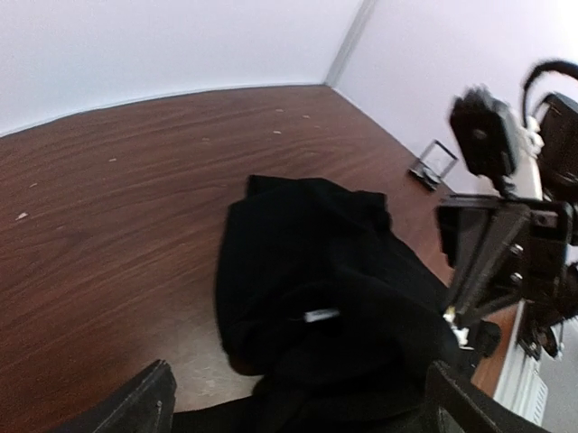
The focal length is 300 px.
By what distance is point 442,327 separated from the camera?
137 millimetres

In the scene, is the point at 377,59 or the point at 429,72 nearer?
the point at 429,72

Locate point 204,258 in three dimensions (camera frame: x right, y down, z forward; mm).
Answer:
(-96, 34, 306)

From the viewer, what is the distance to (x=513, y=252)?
6.13 inches

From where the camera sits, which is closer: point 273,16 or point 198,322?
point 198,322

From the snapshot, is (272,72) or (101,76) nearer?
(101,76)

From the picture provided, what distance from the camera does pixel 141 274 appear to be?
267 mm

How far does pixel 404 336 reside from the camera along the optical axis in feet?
0.48

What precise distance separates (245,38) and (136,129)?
0.30m

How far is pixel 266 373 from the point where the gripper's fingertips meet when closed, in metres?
0.18

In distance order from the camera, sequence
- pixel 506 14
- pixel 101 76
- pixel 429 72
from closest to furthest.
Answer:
pixel 101 76 → pixel 506 14 → pixel 429 72

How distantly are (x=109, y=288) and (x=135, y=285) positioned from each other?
0.086 feet

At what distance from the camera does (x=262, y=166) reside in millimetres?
438

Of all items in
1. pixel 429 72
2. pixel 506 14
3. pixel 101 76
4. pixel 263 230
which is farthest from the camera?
pixel 429 72

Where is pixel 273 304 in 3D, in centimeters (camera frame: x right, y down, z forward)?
(-2.2, 7.5, 28.5)

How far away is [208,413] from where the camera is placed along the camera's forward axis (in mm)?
207

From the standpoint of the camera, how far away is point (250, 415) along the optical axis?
8.53 inches

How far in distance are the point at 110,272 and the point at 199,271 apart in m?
0.09

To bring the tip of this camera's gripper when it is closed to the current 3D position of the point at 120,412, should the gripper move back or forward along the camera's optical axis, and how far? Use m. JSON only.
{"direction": "back", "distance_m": 0.034}

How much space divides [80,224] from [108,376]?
0.539 feet

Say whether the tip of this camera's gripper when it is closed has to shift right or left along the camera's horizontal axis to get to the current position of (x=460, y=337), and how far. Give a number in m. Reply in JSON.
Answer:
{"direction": "right", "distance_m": 0.087}

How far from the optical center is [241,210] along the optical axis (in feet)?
1.16

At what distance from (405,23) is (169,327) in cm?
80.2

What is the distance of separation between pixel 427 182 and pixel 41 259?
652mm

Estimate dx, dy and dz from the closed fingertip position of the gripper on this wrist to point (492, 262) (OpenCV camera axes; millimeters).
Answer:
(109, -32, 53)

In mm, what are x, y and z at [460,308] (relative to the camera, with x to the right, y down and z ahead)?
(86, 43, 140)

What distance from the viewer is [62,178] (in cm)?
29.2
